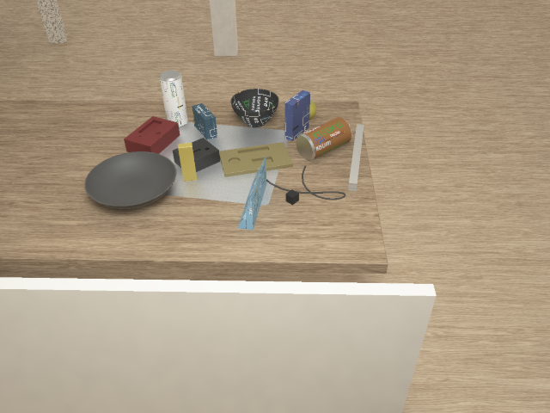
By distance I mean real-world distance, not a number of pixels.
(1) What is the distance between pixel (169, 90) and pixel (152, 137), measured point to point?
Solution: 12cm
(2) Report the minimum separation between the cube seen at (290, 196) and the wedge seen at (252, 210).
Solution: 5cm
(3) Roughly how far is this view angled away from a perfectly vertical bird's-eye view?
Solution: 50 degrees
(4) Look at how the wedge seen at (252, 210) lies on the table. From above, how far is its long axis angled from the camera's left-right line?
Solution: 80 degrees
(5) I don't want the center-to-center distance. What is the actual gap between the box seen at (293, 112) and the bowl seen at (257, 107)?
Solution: 4cm
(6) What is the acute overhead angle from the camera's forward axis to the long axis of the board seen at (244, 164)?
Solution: 78 degrees
